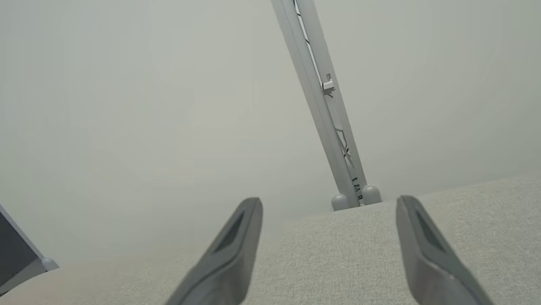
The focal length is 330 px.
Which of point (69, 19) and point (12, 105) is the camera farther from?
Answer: point (12, 105)
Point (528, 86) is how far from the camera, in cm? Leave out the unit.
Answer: 54.5
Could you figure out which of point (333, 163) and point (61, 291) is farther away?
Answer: point (333, 163)
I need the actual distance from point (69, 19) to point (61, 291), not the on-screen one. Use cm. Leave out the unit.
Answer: 53.7
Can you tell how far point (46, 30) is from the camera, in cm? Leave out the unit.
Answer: 78.4
